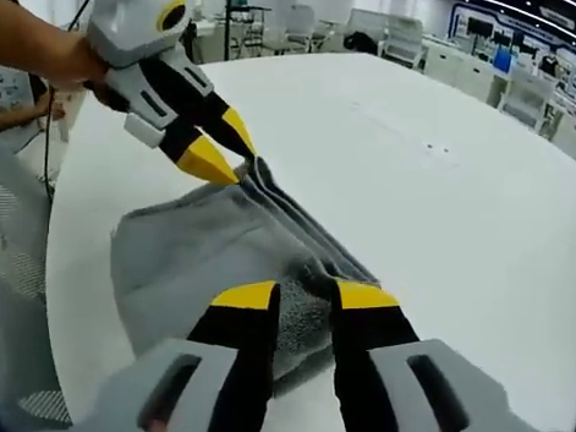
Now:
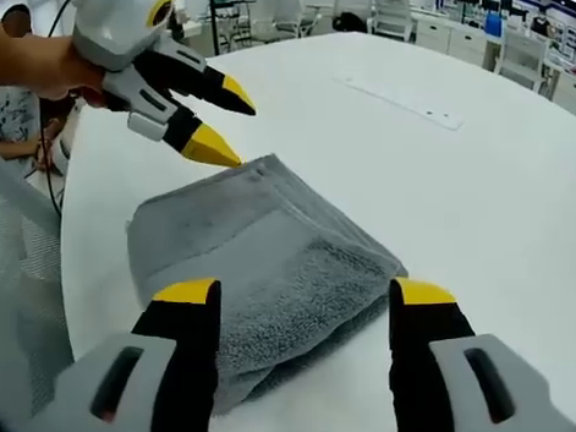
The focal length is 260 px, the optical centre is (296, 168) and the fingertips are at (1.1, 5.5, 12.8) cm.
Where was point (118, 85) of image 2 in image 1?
[120, 82]
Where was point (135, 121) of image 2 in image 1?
[132, 123]
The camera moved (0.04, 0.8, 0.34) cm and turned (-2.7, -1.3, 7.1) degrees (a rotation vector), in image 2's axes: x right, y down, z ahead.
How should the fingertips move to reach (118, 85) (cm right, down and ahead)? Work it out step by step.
Match in image 1: (120, 82)
Lens distortion: too large to triangulate
Depth ≈ 15.5 cm
Right of the camera ≈ -13.5 cm
Down from the camera ≈ -6.3 cm
From the fingertips = (right, down, depth) − fingertips = (-13.5, -6.3, 15.5) − (1.1, 5.5, 12.8) = (-14.6, -11.8, 2.7) cm
Between the fingers? no
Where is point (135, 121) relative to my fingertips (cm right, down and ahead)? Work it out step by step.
Match in image 1: (132, 123)
Lens distortion: too large to triangulate
Depth ≈ 16.1 cm
Right of the camera ≈ -11.8 cm
Down from the camera ≈ -3.4 cm
From the fingertips = (right, down, depth) − fingertips = (-11.8, -3.4, 16.1) − (1.1, 5.5, 12.8) = (-12.9, -8.9, 3.3) cm
Between the fingers? no
